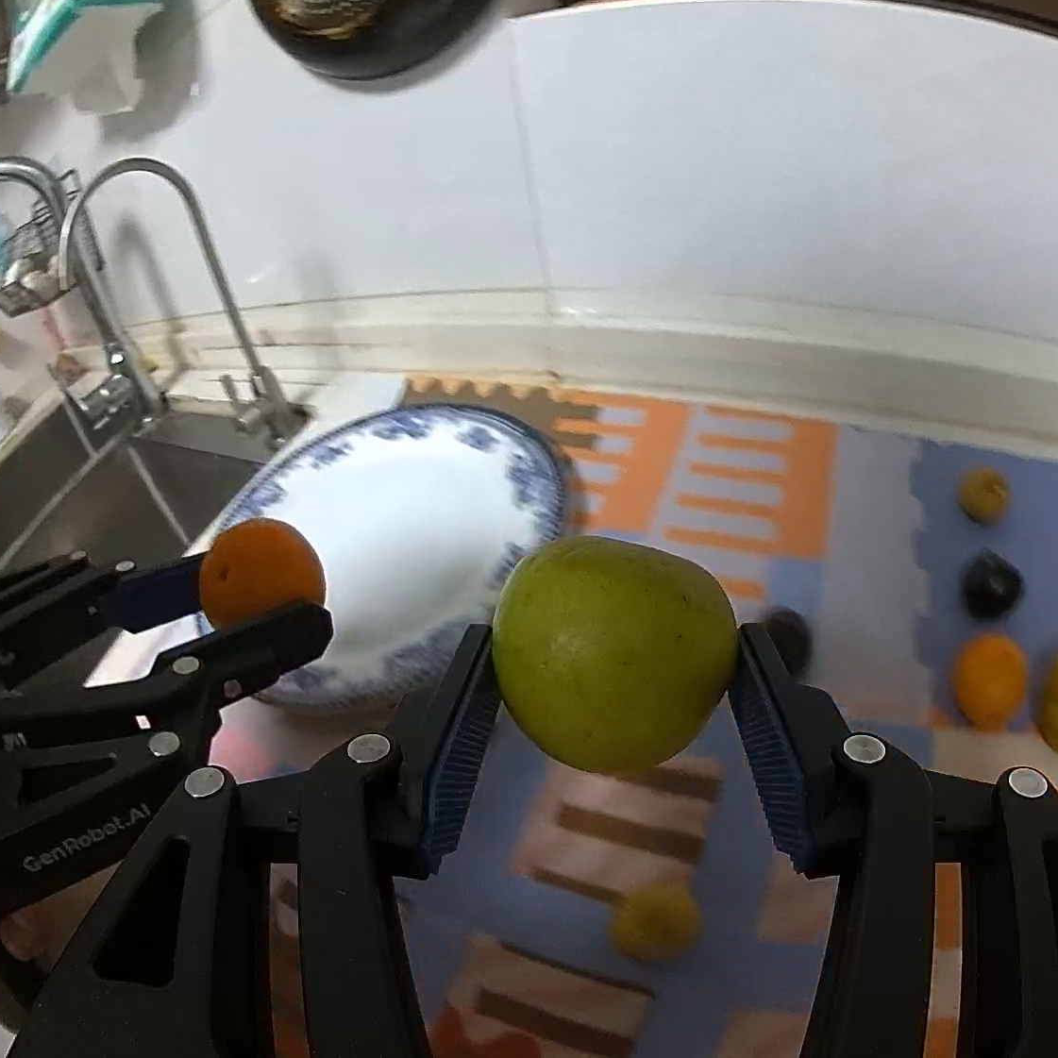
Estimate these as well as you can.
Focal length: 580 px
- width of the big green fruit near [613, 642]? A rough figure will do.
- 4 centimeters
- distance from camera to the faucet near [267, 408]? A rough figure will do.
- 39 centimeters
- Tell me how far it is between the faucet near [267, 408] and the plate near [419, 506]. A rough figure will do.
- 20 centimeters
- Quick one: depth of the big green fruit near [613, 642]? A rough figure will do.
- 9 centimeters
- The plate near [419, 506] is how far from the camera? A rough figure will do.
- 31 centimeters
